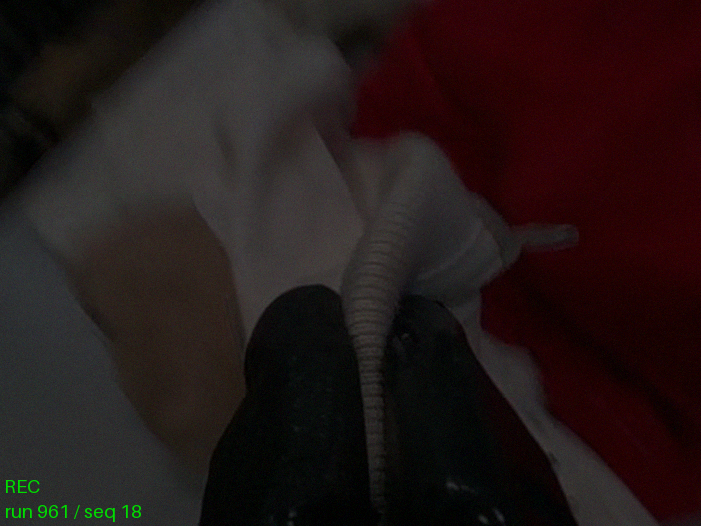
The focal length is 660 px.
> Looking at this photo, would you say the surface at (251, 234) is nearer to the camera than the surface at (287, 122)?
Yes.
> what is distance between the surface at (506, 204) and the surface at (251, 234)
Around 7.7 cm, point to point.
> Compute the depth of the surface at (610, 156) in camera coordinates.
Estimated at 17.9 cm.
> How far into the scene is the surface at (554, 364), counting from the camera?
Somewhere near 19.2 cm.
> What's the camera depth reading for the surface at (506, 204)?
About 19.5 cm from the camera.
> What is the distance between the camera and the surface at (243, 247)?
Depth: 20.0 cm.
